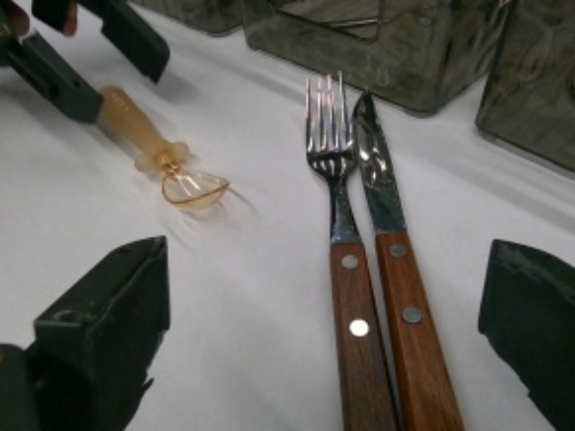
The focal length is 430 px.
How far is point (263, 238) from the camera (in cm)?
17.7
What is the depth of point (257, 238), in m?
0.177
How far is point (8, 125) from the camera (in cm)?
25.8
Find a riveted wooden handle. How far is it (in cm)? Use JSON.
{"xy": [370, 420], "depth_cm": 11.6}
